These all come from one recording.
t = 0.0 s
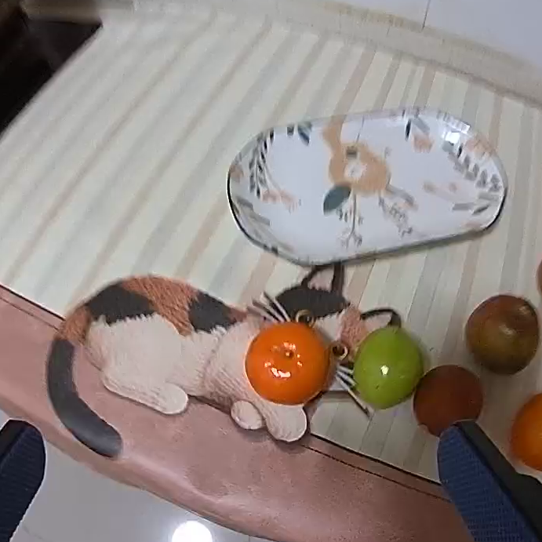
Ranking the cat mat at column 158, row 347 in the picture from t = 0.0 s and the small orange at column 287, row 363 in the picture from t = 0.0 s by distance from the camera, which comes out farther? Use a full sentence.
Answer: Depth comparison of the cat mat at column 158, row 347 in the picture from t = 0.0 s and the small orange at column 287, row 363 in the picture from t = 0.0 s: the farther is the cat mat.
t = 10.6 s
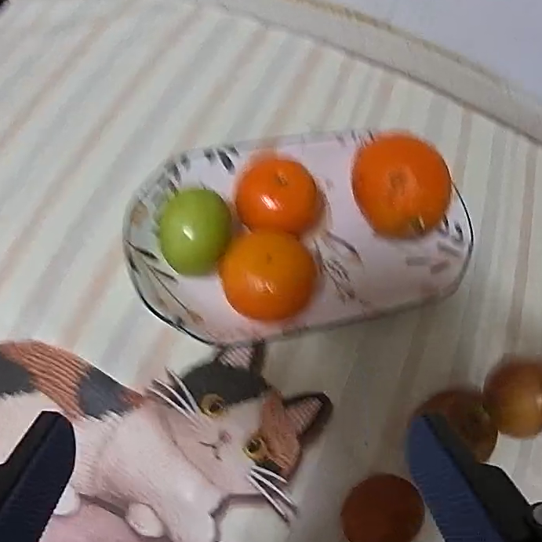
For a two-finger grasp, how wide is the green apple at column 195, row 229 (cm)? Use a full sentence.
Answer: The breadth of the green apple at column 195, row 229 is about 5.2 centimetres.
